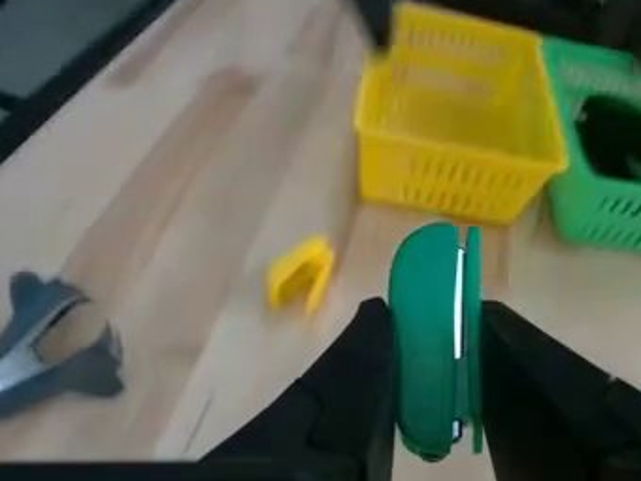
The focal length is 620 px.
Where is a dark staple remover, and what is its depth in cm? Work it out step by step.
Location: (8, 381)
Edge pixels: (22, 272), (46, 398)
Apparent size = sqrt((46 - 22)^2 + (398 - 272)^2) = 128 px
Real size: about 4.9 cm
Depth = focal length * real size / apparent size = 620 * 4.9 / 128 = 23.7 cm
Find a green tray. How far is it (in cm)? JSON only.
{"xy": [615, 214], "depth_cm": 33.1}
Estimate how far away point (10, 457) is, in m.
0.217
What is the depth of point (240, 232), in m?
0.313
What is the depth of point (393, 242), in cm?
33.0
